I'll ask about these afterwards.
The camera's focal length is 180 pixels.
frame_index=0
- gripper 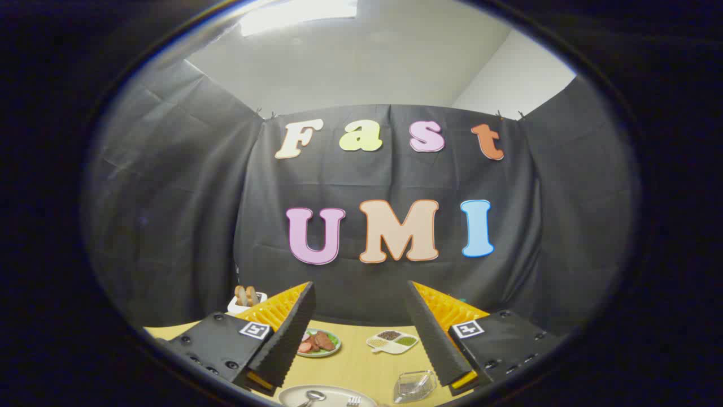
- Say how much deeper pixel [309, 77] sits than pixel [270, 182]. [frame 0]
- 0.657 metres
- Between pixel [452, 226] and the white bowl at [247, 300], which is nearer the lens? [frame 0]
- The white bowl at [247, 300]
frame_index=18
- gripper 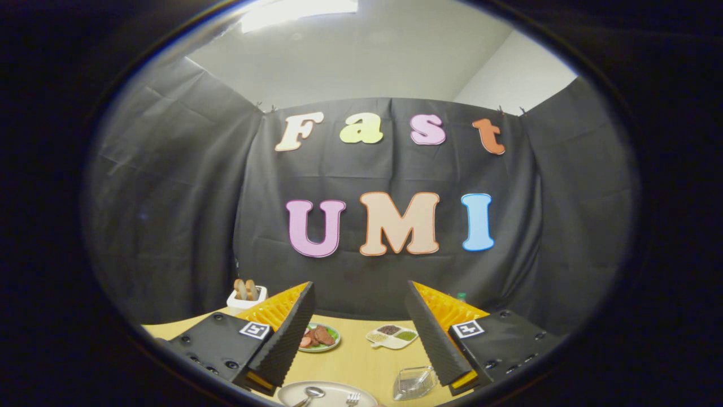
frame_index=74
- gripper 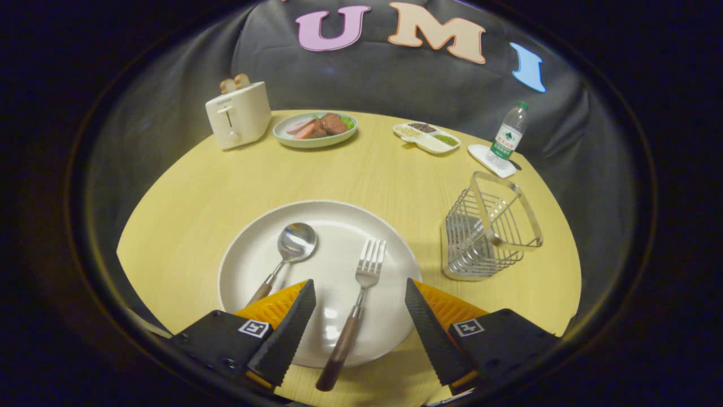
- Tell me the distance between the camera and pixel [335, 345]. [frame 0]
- 0.457 metres
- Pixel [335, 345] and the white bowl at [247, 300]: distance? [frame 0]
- 0.344 metres
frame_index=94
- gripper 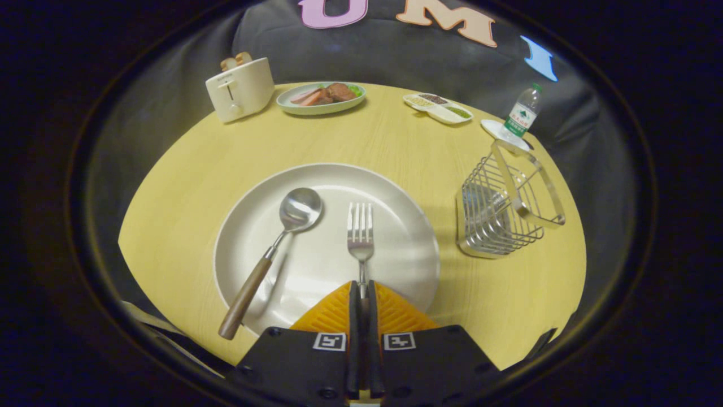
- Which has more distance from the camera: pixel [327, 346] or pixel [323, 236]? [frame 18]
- Pixel [323, 236]
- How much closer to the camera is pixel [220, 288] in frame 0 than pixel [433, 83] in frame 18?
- 0.952 metres
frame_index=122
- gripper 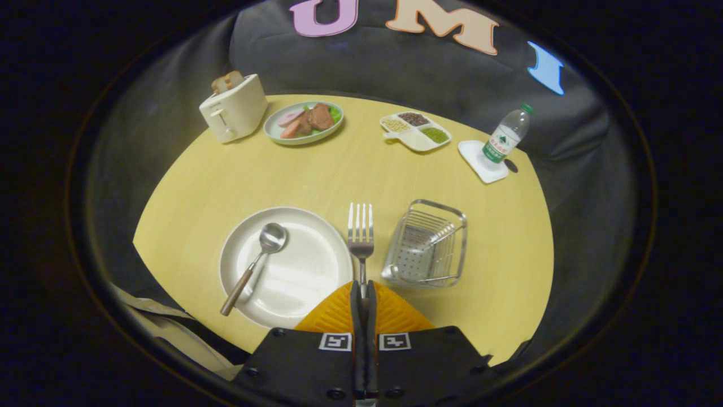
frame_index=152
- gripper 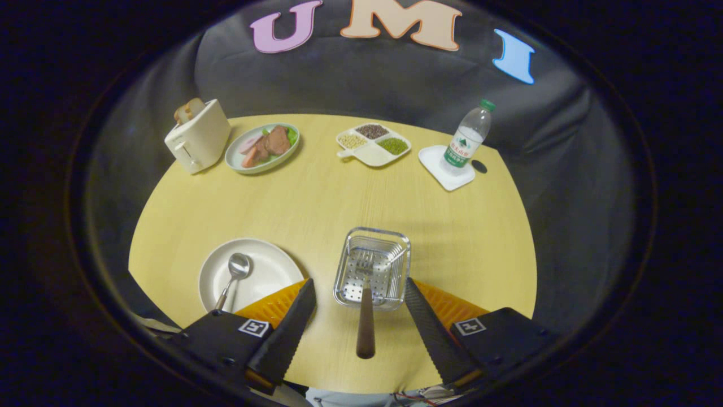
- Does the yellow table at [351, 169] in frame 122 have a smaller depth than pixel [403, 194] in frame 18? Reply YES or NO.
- YES
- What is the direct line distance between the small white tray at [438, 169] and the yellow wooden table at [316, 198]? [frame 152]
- 0.279 metres
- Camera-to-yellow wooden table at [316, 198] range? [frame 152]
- 0.345 metres
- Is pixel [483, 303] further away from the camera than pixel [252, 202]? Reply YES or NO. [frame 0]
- NO
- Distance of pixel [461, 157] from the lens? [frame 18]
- 0.753 metres
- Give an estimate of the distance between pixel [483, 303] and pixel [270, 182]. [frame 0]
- 1.254 metres
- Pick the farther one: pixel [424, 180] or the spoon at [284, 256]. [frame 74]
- Pixel [424, 180]
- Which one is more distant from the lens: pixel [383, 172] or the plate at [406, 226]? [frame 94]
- Pixel [383, 172]
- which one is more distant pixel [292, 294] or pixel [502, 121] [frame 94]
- Pixel [502, 121]
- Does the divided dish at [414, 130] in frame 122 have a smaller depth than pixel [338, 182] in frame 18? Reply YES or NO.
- YES
